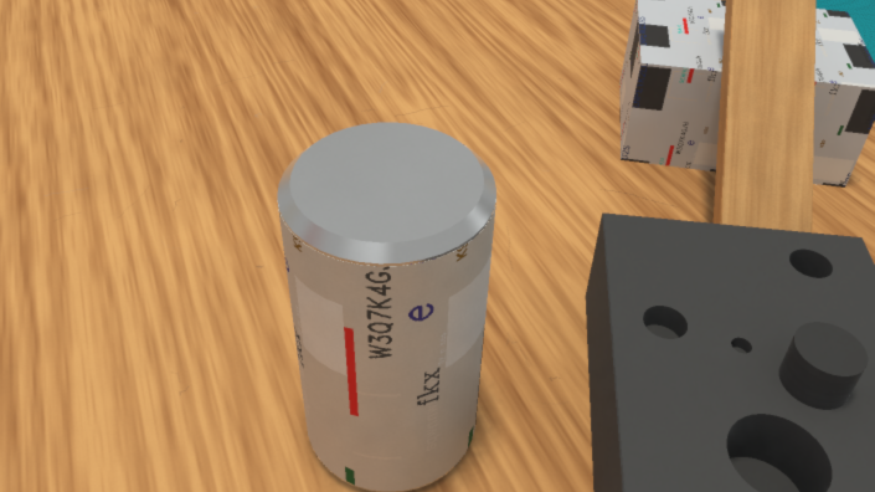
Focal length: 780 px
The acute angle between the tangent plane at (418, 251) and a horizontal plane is 45 degrees.
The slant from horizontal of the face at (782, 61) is 35 degrees.
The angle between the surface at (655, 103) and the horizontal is 90 degrees.
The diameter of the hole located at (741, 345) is 0.007 m.
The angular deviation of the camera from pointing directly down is 47 degrees.
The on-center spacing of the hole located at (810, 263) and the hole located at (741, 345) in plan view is 0.058 m.
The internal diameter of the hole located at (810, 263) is 0.016 m.
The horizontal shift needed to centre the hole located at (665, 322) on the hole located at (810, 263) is 0.073 m.
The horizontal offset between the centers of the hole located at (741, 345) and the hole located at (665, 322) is 0.027 m.
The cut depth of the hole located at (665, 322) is 0.011 m.
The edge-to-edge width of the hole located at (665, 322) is 0.016 m.
